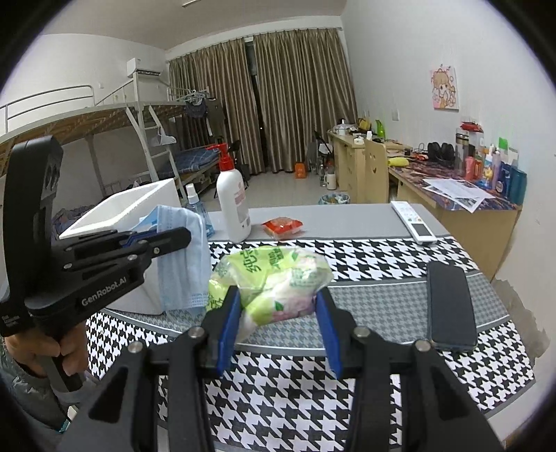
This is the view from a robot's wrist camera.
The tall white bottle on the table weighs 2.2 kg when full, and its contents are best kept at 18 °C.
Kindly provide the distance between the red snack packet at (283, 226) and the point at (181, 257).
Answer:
Close to 27.0 centimeters.
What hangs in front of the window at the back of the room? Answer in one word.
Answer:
Curtains
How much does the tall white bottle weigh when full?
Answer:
2.2 kg
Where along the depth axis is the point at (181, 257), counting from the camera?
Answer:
17.0 centimeters.
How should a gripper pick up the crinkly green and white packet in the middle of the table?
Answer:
Grip it gently so that the soft packaging isn't crushed or torn.
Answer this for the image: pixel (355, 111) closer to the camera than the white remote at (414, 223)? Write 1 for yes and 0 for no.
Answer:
0
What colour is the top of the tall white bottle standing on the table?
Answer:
The top of the bottle is red.
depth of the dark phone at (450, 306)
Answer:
Roughly 20.6 centimeters.
